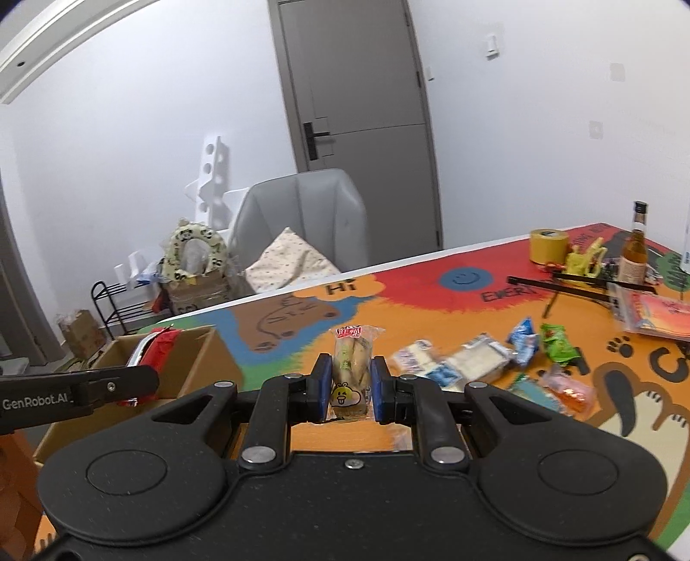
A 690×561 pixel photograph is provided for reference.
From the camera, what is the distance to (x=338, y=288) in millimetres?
586

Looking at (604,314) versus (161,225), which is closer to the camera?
(604,314)

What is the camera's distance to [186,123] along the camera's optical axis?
5.289 feet

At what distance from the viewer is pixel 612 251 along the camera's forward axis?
52.9 cm

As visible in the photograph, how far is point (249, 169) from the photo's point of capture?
5.956ft

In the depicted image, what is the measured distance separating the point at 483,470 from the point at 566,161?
112.5 cm

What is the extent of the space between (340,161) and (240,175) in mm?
621

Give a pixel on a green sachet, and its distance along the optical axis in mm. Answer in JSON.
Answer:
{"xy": [556, 343], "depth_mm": 310}

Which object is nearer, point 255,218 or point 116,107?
point 255,218

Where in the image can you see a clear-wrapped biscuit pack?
(350, 371)

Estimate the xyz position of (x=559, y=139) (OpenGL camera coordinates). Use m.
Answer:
(0.681, 0.485, -0.833)

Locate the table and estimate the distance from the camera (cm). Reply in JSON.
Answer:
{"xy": [431, 302], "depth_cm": 48.8}

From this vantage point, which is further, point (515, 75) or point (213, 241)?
point (213, 241)

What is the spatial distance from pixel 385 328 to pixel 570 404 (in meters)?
0.264

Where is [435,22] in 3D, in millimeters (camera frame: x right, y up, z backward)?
(452, 1447, -1299)

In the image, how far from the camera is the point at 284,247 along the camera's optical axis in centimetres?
110.4

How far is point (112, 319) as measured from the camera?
1.965 m

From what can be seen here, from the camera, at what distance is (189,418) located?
0.076 metres

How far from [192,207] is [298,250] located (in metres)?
1.163

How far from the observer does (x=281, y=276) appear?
3.545 ft
